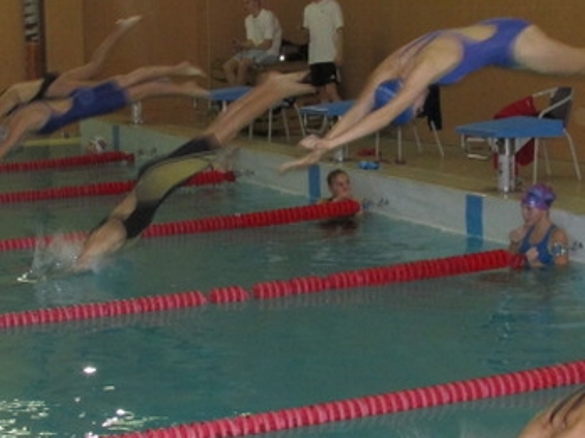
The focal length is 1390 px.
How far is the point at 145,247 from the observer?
9.32 m

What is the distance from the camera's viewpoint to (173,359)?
21.6 feet

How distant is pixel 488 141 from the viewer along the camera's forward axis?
38.6 feet

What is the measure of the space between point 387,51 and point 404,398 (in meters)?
8.66

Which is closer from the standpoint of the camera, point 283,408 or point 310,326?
point 283,408

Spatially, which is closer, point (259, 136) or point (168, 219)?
point (168, 219)

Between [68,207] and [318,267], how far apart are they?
312 centimetres

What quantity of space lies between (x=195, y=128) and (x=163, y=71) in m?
3.56

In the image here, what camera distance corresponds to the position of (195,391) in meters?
6.07

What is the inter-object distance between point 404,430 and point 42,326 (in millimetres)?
2501

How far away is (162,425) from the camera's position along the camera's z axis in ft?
18.5

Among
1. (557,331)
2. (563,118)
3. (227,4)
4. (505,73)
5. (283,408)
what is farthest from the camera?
(227,4)

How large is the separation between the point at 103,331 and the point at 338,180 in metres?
3.43

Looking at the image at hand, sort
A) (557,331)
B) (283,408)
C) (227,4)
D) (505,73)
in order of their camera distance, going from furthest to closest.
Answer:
(227,4)
(505,73)
(557,331)
(283,408)

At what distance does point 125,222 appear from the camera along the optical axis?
8.17 metres

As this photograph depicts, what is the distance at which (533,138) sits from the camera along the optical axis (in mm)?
9735

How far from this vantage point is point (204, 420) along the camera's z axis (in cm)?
568

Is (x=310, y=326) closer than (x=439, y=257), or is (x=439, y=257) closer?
(x=310, y=326)

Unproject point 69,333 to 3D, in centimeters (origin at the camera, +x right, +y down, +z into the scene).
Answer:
(-113, 58, 710)

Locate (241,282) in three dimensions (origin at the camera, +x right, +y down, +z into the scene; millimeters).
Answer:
(-300, 373, 8167)

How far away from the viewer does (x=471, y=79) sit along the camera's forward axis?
12.7 meters

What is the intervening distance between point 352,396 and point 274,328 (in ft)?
4.18

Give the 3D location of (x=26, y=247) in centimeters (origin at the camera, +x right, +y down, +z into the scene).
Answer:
(-177, 19, 928)
